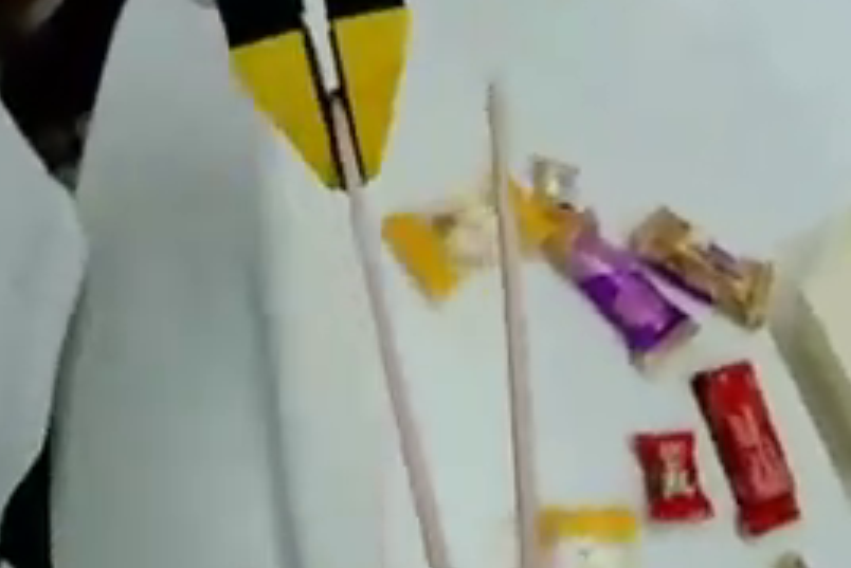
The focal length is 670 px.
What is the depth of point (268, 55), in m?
0.163
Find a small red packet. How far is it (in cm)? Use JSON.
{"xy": [677, 499], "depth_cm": 26.8}
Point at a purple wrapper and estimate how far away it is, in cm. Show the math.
Position in the image: (614, 280)
Opposite edges: (574, 230), (668, 346)
Span in the image = sqrt((668 - 574)^2 + (346 - 230)^2) = 149 px
Actual span ≈ 7.4 cm
Depth = focal length * actual span / span in the image = 670 * 7.4 / 149 = 33.3 cm
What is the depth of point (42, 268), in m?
0.219
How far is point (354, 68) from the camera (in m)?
0.169
